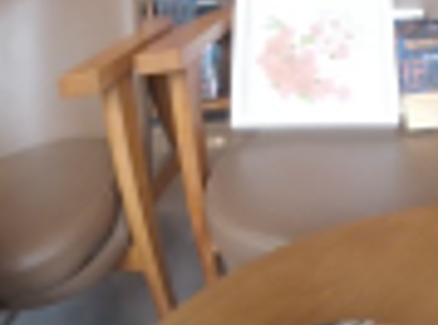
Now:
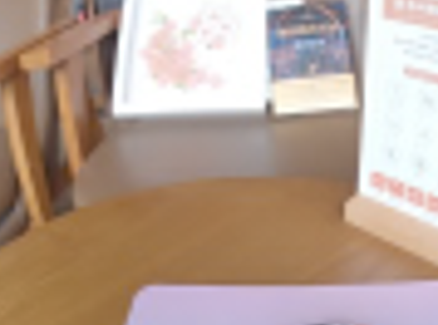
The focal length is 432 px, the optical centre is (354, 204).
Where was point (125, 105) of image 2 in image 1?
[244, 117]
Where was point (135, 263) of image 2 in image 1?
[406, 303]
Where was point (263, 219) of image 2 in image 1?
out of view
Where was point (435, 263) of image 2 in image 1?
out of view
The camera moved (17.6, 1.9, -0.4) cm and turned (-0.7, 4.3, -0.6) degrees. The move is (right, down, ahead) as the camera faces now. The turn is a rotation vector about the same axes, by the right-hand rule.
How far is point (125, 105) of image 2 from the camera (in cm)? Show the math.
In image 1: (244, 117)
Lens distortion: too large to triangulate
Depth by eye ≈ 67.9 cm
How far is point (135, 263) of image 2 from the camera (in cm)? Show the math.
In image 1: (406, 303)
Lens distortion: too large to triangulate
Depth by eye ≈ 29.0 cm
